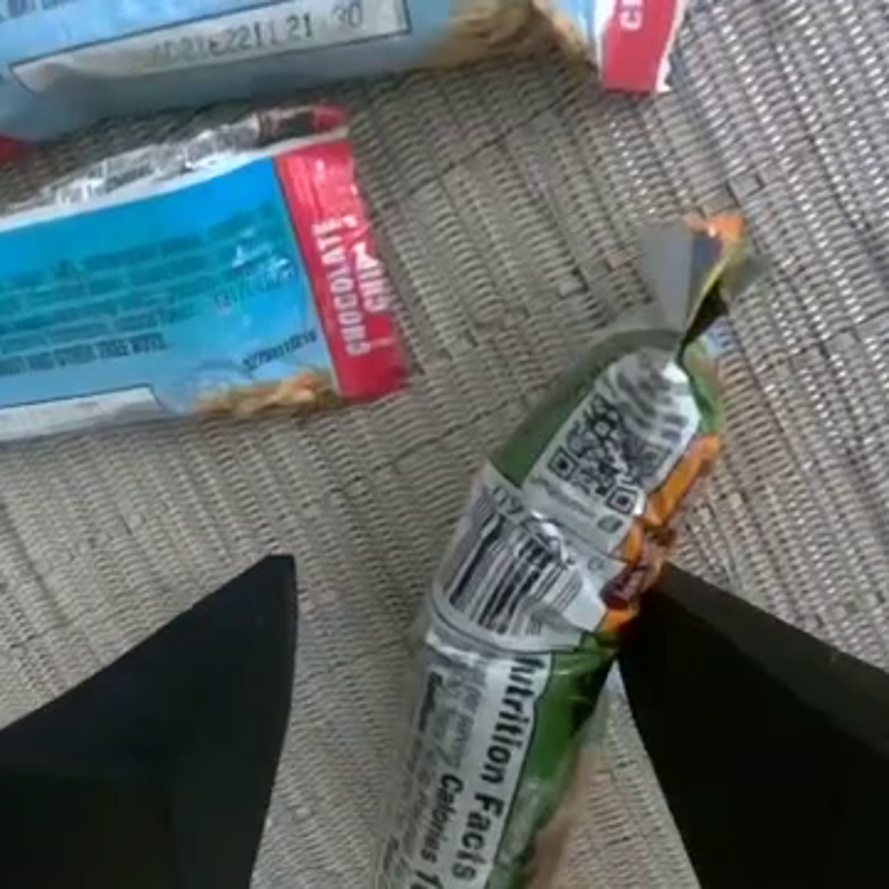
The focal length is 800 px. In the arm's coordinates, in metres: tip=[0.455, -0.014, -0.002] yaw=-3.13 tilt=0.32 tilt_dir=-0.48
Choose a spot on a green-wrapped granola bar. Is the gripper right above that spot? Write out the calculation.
Green-wrapped granola bar: pixel (556, 628)
Where the gripper would land: (460, 582)
Error right in the picture: about 0.014 m
Error up in the picture: about 0.005 m (as if seen from straight overhead; perspective puts the point's pixel below the landing spot)
Picture right, in the arm's axes = (cos(yaw), sin(yaw)) = (cos(-3.13), sin(-3.13)) = (-1.000, -0.012)
Picture up, in the arm's axes = (-sin(yaw), cos(yaw)) = (0.012, -1.000)
Move = error right * picture right + error up * picture up = 0.014 * (-1.000, -0.012) + 0.005 * (0.012, -1.000) = (-0.014, -0.005) m
Target = tip + move = (0.455, -0.014) + (-0.014, -0.005) = (0.441, -0.019) m
Distance to move = sqrt((-0.014)^2 + (-0.005)^2) = 0.015 m
Lined up (within 0.02 m)? 0.015 < 0.02, so yes
